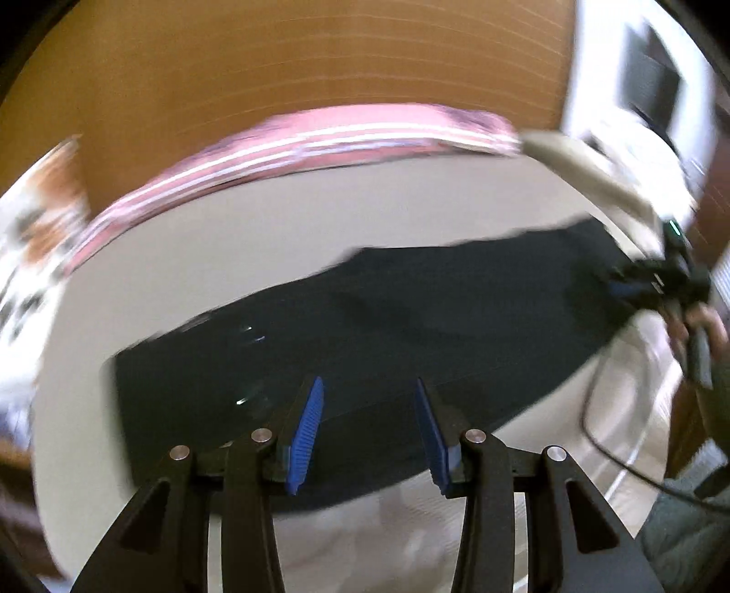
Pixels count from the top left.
I want to know how far the black pants seen at (x=411, y=319) is from the camera. (Unit: inches) Tell me briefly.
About 10.5 inches.
The wooden headboard seen at (x=320, y=69): more than 42 inches from the lens or not? Answer yes or no.
No.
Now find how far the pink striped cloth seen at (x=297, y=151) is from the black pants seen at (x=411, y=319). (Unit: inches) Tell me briefly.
Around 14.2 inches, point to point.
Which of the beige mattress seen at (x=274, y=228) and the point at (x=440, y=322) is at the greater distance from the camera? Tell me briefly.
That's the beige mattress seen at (x=274, y=228).
How far off is the wooden headboard seen at (x=320, y=69) from the point at (x=583, y=313)? (Unit: inches) Tell me briefly.
Estimated: 26.5 inches.
Can you tell me whether the point at (x=322, y=234) or the pink striped cloth seen at (x=297, y=151) is closer to the camera? Tell me briefly.
The point at (x=322, y=234).
what is distance of the point at (x=436, y=106) to the camera
(Unit: inches) Tell me briefly.
About 20.6 inches from the camera.
Estimate depth: the point at (x=299, y=86). (Unit: inches) Tell me briefly.
Depth: 18.4 inches.
